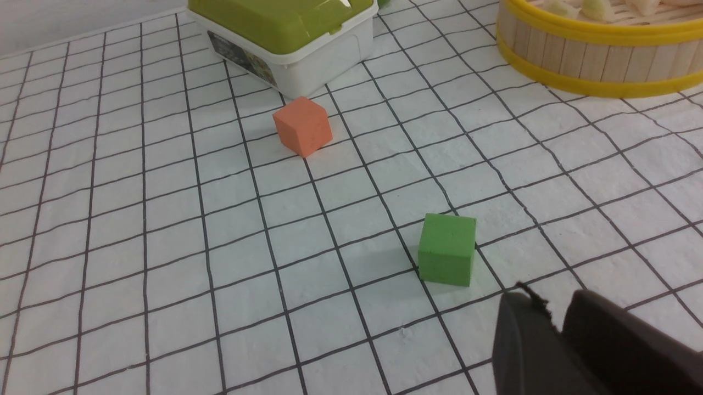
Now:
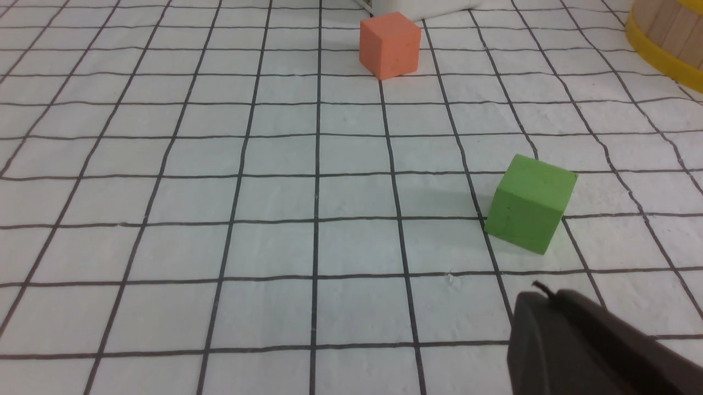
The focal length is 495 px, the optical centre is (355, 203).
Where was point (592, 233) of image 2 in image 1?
[502, 255]
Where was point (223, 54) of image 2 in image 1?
[162, 171]
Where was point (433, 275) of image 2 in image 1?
[389, 332]
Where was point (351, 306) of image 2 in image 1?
[333, 381]
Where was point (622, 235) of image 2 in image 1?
[525, 249]
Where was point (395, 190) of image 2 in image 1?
[342, 263]
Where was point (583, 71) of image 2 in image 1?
[468, 98]
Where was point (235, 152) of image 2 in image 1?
[202, 268]
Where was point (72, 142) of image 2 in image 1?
[60, 302]
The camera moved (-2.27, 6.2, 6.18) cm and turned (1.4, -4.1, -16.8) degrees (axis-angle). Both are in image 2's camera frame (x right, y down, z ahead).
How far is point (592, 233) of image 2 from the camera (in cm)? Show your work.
Match in image 1: (502, 255)
Lens distortion: small
With the camera's turn undone = (502, 255) rotated by (-1.4, 4.1, 16.8) degrees = (518, 315)
Disparity in y = 315 - 233 = 82 px
Pixels from centre = 315 - 203 = 112 px
Depth = (focal length × move down - pixels from centre × move ahead) / disparity = (495 × 6.2 - 112 × 6.18) / 82 = (3069 - 692.16) / 82 = 2376.84 / 82 = 29.0 cm
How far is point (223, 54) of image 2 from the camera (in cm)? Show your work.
Match in image 1: (162, 171)
Lens distortion: small
With the camera's turn undone = (162, 171) rotated by (-1.4, 4.1, 16.8) degrees = (217, 136)
Disparity in y = 136 - 54 = 82 px
Pixels from centre = 136 - 203 = -67 px
Depth = (focal length × move down - pixels from centre × move ahead) / disparity = (495 × 6.2 - (-67) × 6.18) / 82 = (3069 - (-414.06)) / 82 = 3483.06 / 82 = 42.5 cm
